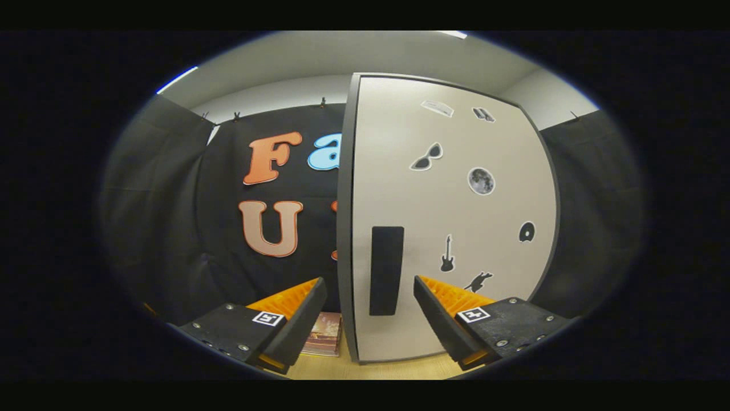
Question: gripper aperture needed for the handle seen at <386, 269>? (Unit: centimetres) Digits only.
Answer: 3.6

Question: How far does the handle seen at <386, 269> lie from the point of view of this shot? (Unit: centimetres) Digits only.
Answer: 19.6

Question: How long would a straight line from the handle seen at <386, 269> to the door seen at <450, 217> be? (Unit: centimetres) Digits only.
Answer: 11.4

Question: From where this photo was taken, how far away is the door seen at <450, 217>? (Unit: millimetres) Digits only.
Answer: 209

